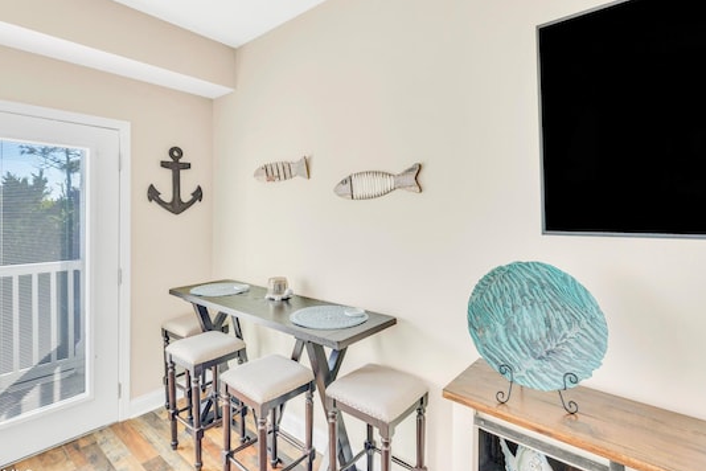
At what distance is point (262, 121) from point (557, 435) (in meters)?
2.44

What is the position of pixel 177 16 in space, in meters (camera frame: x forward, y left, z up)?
(2.35, 1.18, 1.47)

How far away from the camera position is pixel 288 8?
7.49 ft

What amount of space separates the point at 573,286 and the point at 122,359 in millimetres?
2852

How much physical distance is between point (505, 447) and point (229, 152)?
104 inches

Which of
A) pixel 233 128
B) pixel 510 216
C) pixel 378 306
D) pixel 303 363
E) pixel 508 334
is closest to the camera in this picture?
pixel 508 334

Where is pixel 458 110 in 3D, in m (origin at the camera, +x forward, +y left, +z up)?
(1.71, -0.49, 0.59)

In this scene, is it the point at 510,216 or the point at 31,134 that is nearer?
the point at 510,216

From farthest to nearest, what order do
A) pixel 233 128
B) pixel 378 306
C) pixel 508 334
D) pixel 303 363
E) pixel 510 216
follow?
pixel 233 128
pixel 303 363
pixel 378 306
pixel 510 216
pixel 508 334

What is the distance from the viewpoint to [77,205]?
2.38 m

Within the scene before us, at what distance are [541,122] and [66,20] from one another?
2.54 metres

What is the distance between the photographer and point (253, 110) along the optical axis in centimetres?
272

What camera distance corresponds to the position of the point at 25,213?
2.16 m

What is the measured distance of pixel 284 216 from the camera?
2.52m

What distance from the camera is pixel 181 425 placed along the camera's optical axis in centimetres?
262

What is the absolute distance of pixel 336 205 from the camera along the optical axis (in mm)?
2216

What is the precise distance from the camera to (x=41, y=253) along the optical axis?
2242mm

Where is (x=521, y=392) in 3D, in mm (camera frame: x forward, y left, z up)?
(1342, -586, -545)

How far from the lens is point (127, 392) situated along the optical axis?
266 cm

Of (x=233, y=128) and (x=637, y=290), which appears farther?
(x=233, y=128)

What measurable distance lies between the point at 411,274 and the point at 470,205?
460 millimetres

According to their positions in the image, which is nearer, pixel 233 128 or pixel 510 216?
pixel 510 216

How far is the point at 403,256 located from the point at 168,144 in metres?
2.09
